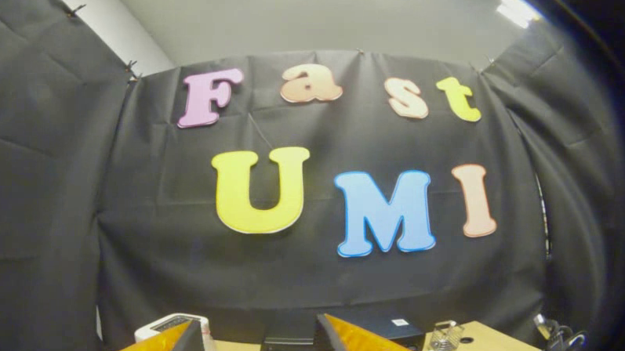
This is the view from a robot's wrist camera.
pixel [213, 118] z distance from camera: 101.0 cm
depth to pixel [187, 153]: 92.2 cm
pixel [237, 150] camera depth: 93.2 cm
